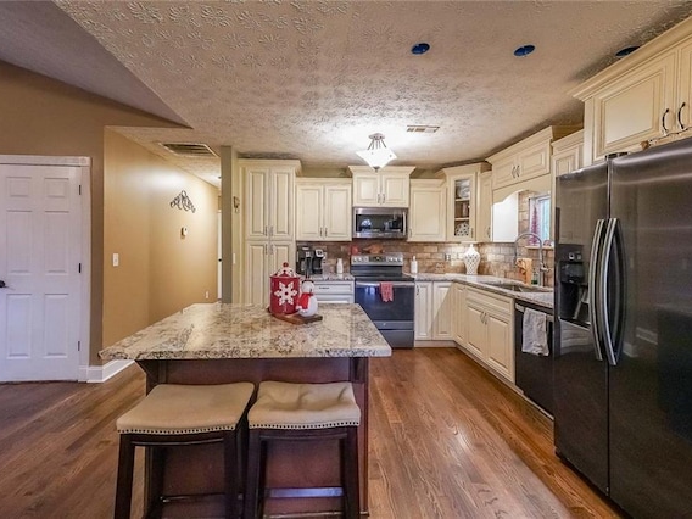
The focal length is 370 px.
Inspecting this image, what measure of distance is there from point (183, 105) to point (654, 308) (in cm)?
328

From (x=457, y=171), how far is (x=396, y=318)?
205cm

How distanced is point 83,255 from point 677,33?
14.4 feet

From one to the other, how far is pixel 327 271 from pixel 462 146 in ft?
7.64

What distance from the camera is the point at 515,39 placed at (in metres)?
2.02

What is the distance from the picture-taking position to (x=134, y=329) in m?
3.86

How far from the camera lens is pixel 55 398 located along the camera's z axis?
2.95 m

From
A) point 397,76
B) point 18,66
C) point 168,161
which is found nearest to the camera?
point 397,76

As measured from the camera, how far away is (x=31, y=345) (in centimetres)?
329

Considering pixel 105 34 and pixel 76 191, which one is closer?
pixel 105 34

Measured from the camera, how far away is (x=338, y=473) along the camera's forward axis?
169 cm

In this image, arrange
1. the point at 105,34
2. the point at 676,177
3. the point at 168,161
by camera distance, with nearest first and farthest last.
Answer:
the point at 676,177
the point at 105,34
the point at 168,161

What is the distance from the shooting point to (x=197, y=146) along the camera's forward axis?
4.13 m

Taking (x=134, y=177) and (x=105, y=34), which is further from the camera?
(x=134, y=177)

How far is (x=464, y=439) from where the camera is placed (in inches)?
95.8

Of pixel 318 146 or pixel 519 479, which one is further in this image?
pixel 318 146

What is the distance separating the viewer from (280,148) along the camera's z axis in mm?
4170

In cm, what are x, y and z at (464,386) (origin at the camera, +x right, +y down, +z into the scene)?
(108, 116, 337)

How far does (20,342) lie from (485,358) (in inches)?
173

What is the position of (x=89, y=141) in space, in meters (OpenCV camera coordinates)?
(-2.37, -1.09, 3.32)

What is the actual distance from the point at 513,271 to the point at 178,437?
3898mm

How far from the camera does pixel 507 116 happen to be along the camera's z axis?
10.4ft

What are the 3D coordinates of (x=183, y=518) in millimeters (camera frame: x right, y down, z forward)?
(-743, 1180, 1651)
